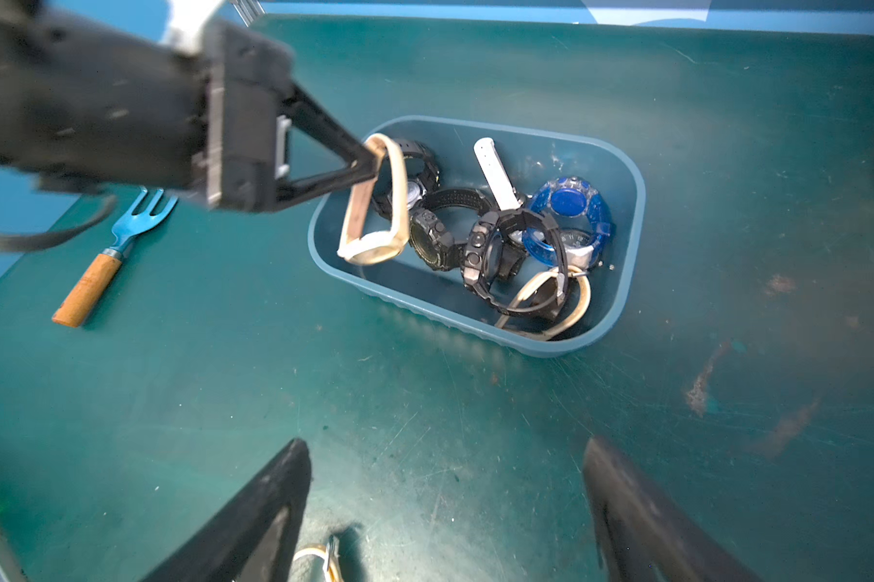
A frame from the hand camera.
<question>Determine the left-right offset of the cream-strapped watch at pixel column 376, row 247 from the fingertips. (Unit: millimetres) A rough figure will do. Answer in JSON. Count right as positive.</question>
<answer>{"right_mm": -45}</answer>
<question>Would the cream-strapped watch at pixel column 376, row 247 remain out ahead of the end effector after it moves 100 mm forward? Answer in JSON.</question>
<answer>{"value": true}</answer>
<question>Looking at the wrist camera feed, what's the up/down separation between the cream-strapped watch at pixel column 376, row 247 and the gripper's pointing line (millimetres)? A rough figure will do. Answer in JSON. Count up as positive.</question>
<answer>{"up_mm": 4}</answer>
